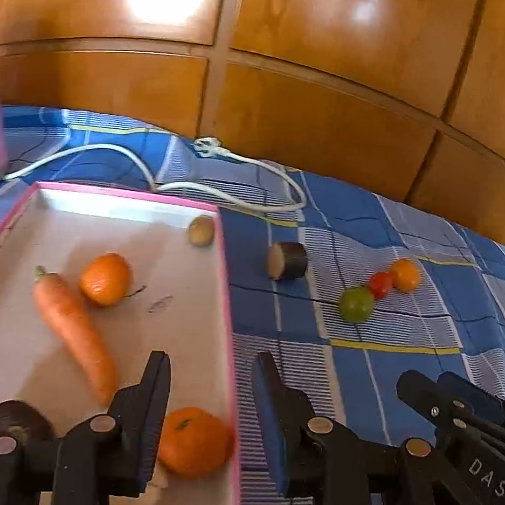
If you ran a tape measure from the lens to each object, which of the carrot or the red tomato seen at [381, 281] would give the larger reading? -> the red tomato
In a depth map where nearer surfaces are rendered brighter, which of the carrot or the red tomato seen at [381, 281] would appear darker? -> the red tomato
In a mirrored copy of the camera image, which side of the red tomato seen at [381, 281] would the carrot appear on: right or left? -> right
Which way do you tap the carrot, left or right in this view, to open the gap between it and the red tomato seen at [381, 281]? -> left
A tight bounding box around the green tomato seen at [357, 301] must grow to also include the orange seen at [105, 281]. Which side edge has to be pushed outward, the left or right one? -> left
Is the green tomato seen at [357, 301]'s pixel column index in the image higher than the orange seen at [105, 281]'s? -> yes
